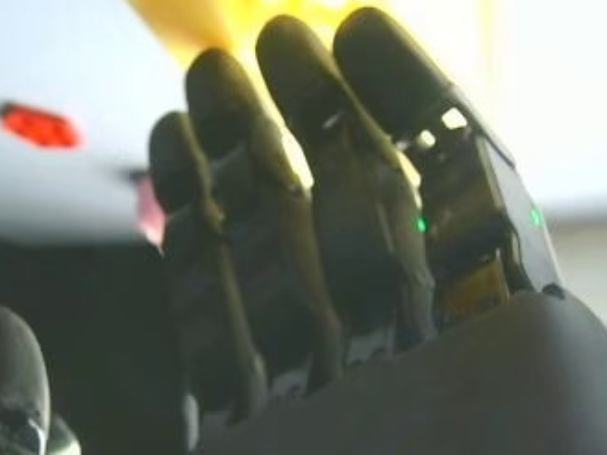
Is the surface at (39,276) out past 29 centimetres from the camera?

Yes.

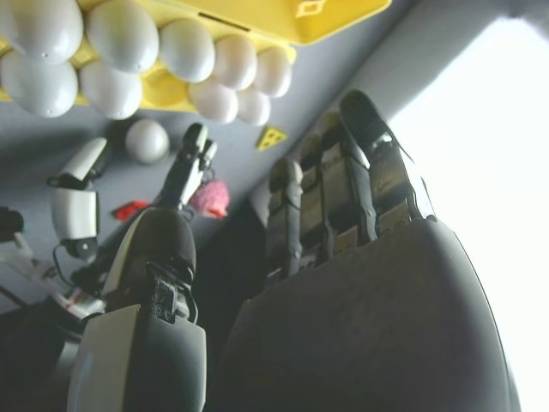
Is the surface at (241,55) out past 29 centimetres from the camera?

No.

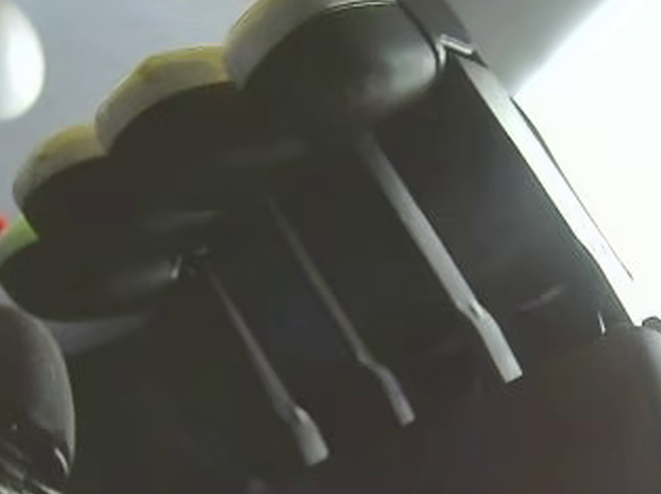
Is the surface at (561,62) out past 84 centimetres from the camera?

No.

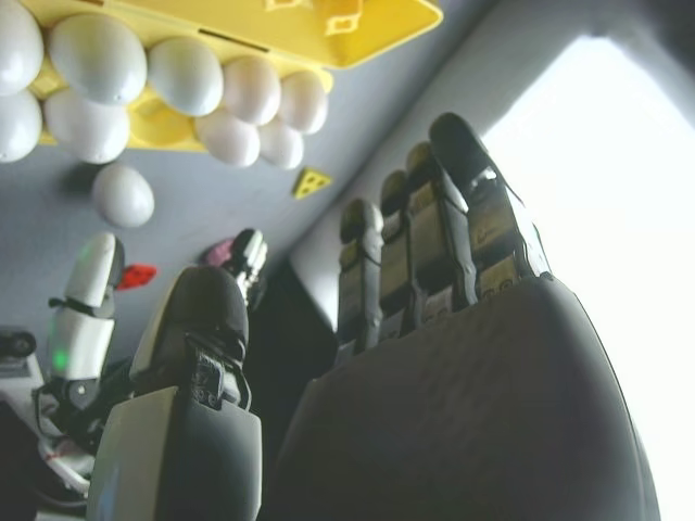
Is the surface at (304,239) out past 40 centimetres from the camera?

Yes.

